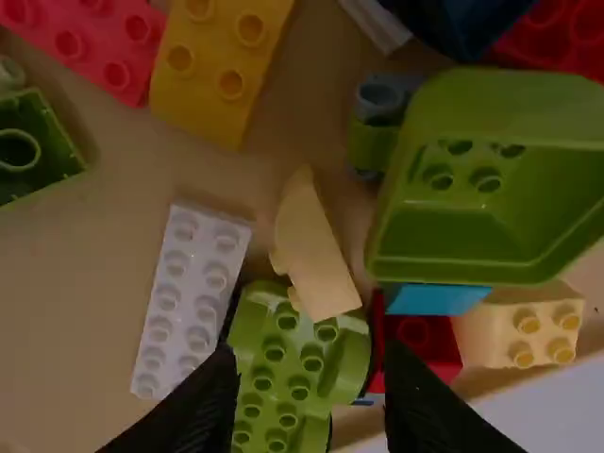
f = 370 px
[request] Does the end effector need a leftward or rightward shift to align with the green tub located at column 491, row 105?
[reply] From the hand's current position, the green tub located at column 491, row 105 is to the right.
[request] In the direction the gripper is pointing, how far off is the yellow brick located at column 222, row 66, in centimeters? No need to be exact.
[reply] The yellow brick located at column 222, row 66 lies ahead of the gripper tips, along the gripper axis, by 5 centimeters.
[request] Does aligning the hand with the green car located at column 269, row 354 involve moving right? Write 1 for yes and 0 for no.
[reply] 0
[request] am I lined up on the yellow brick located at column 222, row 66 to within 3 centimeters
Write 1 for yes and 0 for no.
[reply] 0
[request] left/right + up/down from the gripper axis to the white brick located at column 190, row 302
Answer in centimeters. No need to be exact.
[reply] The alignment correction needed for the white brick located at column 190, row 302 in the gripper frame is 5 centimeters to the left and 2 centimeters down.
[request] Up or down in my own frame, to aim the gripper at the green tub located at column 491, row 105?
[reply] In the end effector's frame, pointing straight at the green tub located at column 491, row 105 requires the gripper to move up.
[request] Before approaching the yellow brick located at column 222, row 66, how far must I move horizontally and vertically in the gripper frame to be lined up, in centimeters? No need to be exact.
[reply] To line the gripper up with the yellow brick located at column 222, row 66 in its own frame, it should move 3 centimeters to the left and 7 centimeters up.
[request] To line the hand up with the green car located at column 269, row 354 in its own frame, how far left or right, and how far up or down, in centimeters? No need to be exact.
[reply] The in-plane displacement from the gripper axis to the green car located at column 269, row 354 amounts to 2 centimeters to the left and 4 centimeters down.
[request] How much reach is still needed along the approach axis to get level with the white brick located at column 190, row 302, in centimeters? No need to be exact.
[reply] Measured along the approach axis, the fingertips are short of the white brick located at column 190, row 302 by 5 centimeters.
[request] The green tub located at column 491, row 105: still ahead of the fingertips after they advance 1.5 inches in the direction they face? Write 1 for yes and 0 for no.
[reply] 0
